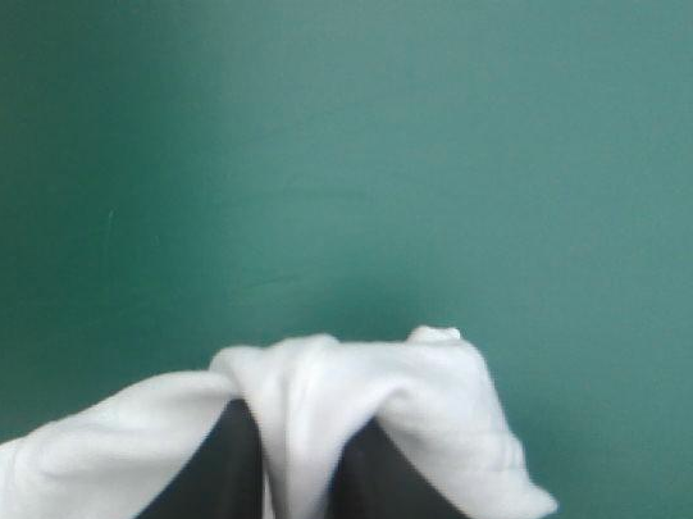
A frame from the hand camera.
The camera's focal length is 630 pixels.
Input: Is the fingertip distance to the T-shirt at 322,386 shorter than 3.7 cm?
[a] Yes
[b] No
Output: a
